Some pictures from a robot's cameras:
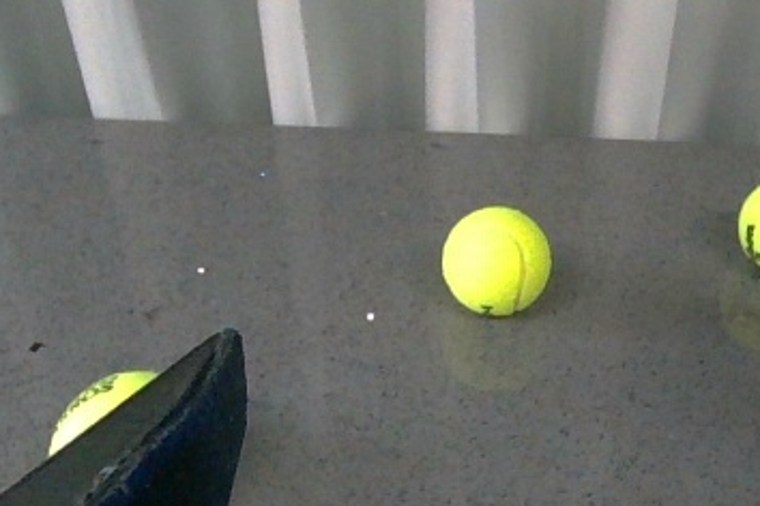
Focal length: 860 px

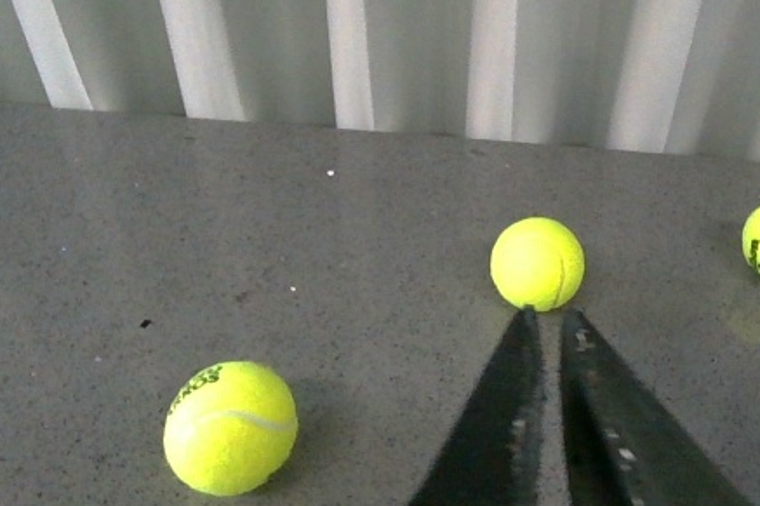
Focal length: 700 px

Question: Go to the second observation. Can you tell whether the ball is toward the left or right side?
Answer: left

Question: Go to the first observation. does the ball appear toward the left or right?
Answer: right

